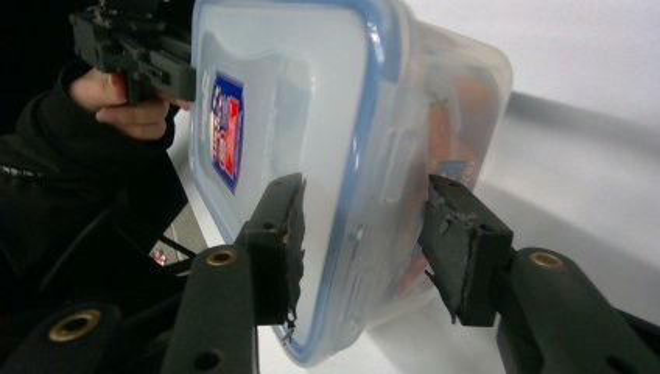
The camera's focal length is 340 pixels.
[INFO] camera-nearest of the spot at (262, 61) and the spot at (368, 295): the spot at (368, 295)
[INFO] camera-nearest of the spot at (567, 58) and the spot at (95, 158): the spot at (567, 58)
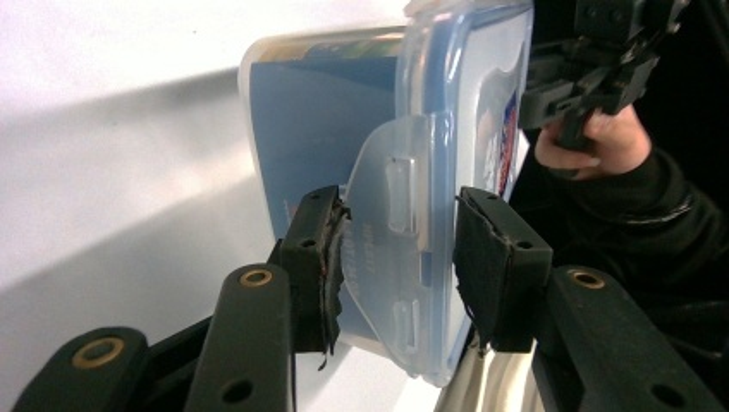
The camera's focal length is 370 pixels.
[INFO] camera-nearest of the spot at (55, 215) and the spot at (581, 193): the spot at (55, 215)
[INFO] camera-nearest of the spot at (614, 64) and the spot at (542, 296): the spot at (542, 296)
